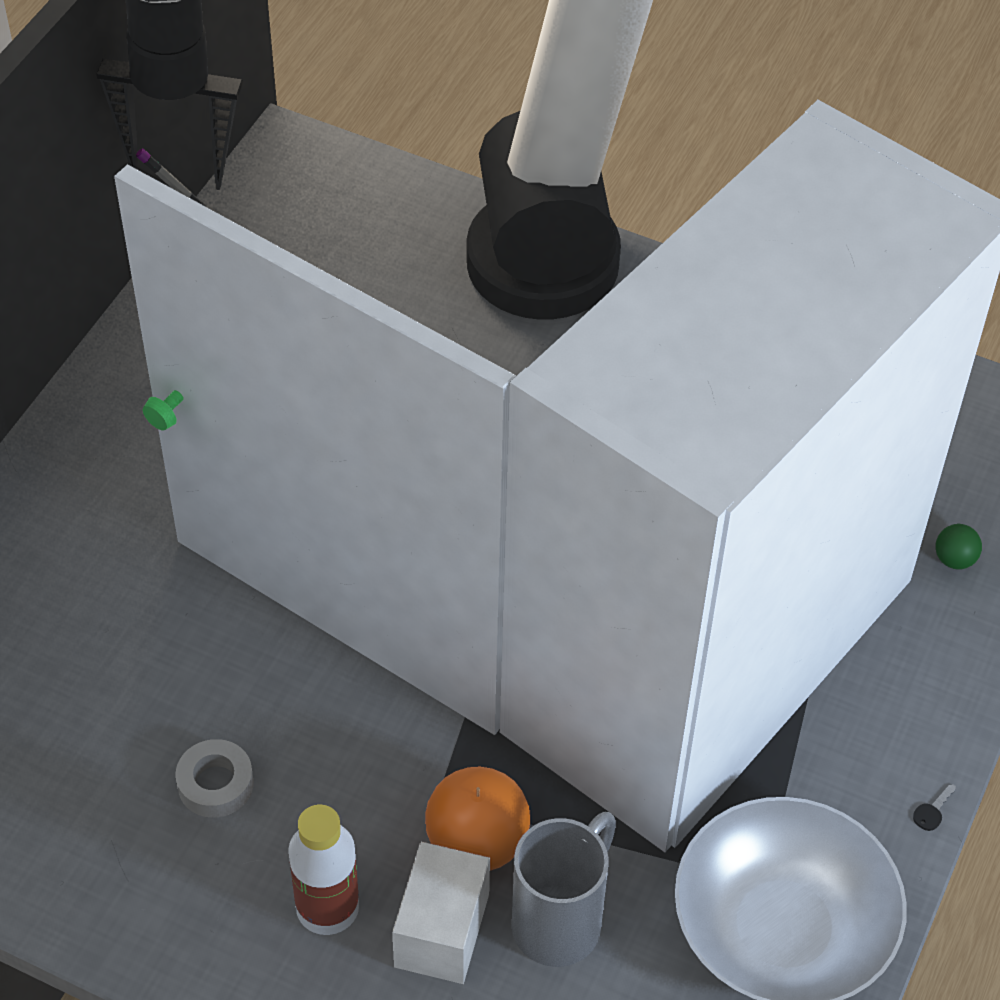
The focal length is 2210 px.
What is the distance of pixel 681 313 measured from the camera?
145.6cm

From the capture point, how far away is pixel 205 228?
150.0 cm

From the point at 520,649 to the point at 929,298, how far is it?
0.408m

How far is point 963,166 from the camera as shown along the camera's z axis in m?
3.418

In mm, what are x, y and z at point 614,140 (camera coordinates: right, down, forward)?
(178, -560, 3441)

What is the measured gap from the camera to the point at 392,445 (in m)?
1.548

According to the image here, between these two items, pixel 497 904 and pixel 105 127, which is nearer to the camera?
pixel 497 904

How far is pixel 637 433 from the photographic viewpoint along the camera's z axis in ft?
4.575

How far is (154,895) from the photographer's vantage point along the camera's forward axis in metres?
1.677

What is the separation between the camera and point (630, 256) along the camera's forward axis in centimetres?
208.1

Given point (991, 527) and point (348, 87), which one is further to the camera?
point (348, 87)

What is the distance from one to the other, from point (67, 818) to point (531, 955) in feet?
1.239

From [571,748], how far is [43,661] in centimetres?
44.4

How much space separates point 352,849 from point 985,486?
0.676m

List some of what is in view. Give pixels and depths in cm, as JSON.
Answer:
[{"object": "mug", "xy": [561, 873], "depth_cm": 166.6}, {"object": "ball", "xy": [958, 546], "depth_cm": 184.2}]

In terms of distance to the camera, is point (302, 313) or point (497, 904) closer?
point (302, 313)

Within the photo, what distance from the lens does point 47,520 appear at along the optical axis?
1.887 metres

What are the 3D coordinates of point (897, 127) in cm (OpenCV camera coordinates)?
(62.4, -58.5, 346.8)
